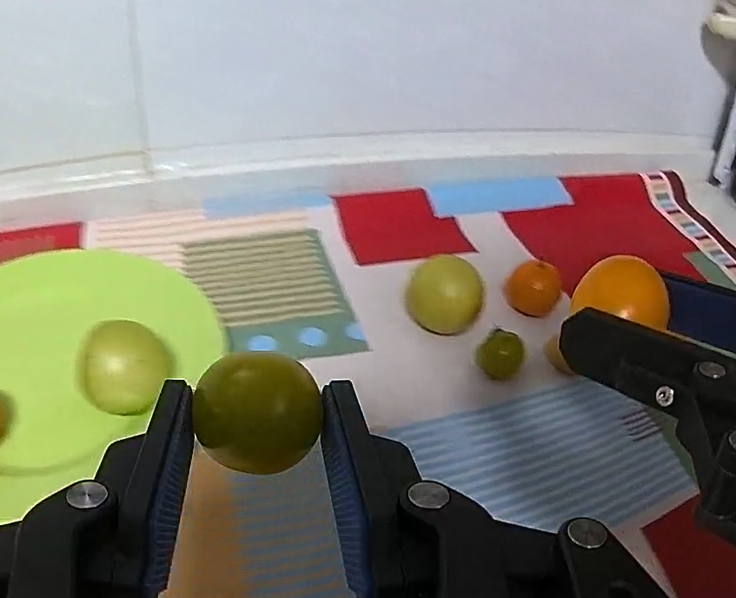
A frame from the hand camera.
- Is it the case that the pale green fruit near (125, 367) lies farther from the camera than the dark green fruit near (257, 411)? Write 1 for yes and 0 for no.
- 1
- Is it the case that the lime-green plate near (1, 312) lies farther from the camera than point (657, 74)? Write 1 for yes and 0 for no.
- 0
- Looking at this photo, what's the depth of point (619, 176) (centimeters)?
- 55cm
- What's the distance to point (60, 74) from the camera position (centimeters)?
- 33cm
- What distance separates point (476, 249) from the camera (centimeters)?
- 44cm
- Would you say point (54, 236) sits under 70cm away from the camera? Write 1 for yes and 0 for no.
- 1
